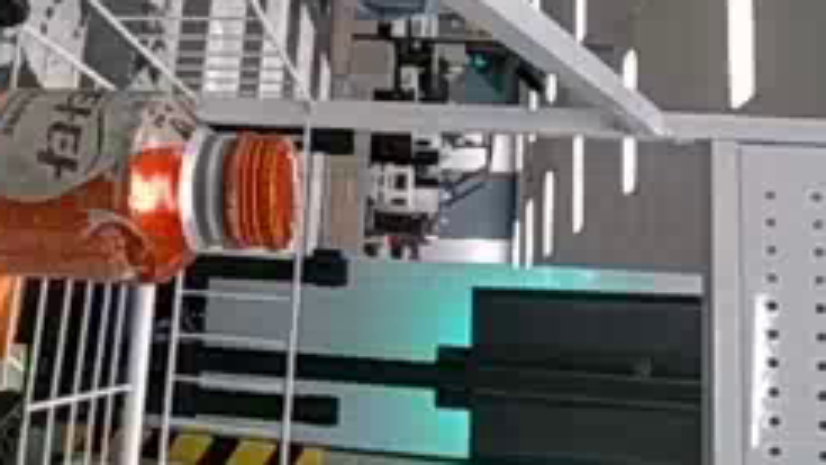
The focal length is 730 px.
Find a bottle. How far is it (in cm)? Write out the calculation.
Pixel: (82, 183)
Endpoints: (87, 277), (91, 92)
Size in the image = sqrt((91 - 87)^2 + (277 - 92)^2) = 185 px
Real size: about 5.9 cm
Distance = focal length * real size / size in the image = 730 * 5.9 / 185 = 23.3 cm
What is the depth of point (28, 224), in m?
0.22
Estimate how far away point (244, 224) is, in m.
0.23
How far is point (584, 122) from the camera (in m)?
0.43
